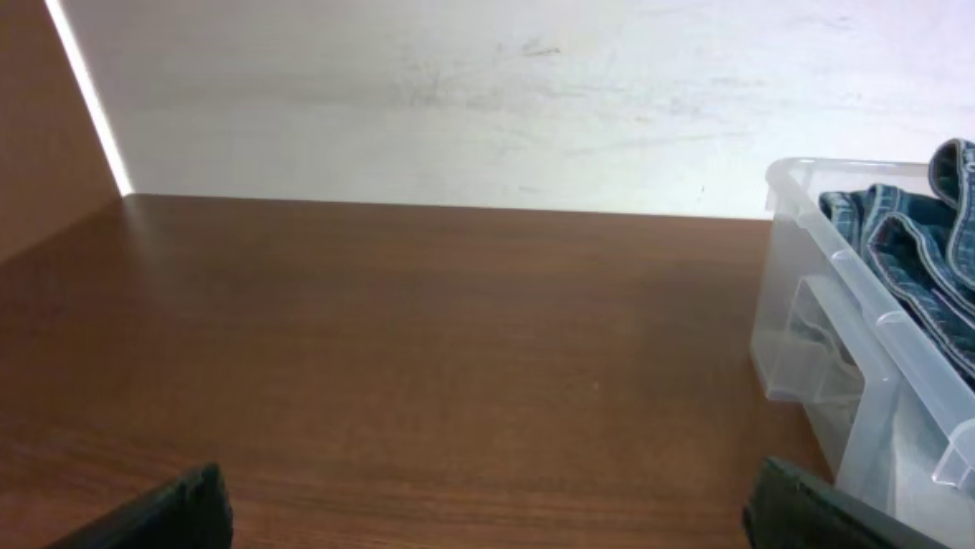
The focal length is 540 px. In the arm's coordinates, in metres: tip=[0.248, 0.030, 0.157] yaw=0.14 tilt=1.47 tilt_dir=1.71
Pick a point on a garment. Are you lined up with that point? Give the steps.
Garment: at (939, 242)
Going straight down, the gripper lands: below the image
Offset right in the image ≈ 0.240 m
Offset up in the image ≈ 0.196 m
Image right, in the arm's axes = (cos(yaw), sin(yaw)) = (cos(0.14), sin(0.14)) = (0.990, 0.140)
Image up, in the arm's axes = (-sin(yaw), cos(yaw)) = (-0.140, 0.990)
Move = offset right × image right + offset up × image up = 0.240 × (0.990, 0.140) + 0.196 × (-0.140, 0.990) = (0.210, 0.228) m
Goal = tip + move = (0.248, 0.030) + (0.210, 0.228) = (0.458, 0.258) m
Length of the move = √(0.210² + 0.228²) = 0.310 m
Lined up (within 0.02 m)? 0.310 ≥ 0.02, so no
